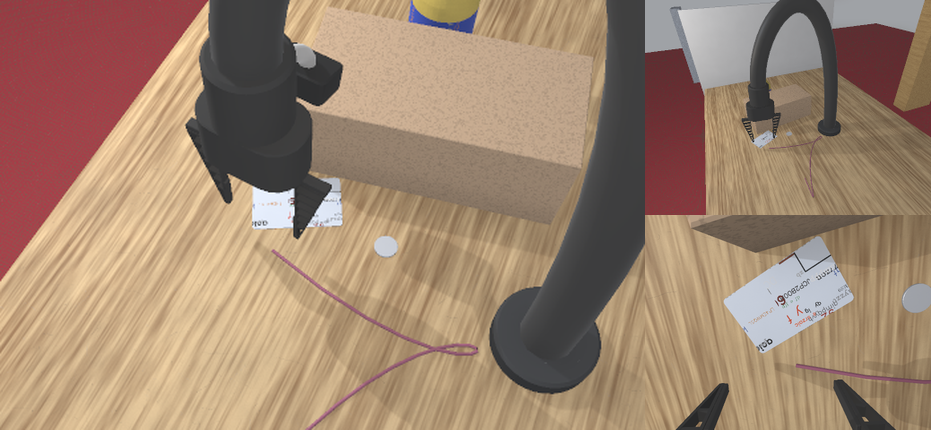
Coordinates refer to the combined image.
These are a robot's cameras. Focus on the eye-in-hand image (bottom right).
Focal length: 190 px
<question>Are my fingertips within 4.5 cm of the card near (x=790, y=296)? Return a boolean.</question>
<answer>false</answer>
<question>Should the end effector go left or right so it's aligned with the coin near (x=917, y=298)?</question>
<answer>right</answer>
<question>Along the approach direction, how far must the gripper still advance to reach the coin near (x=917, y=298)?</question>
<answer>3.3 cm</answer>
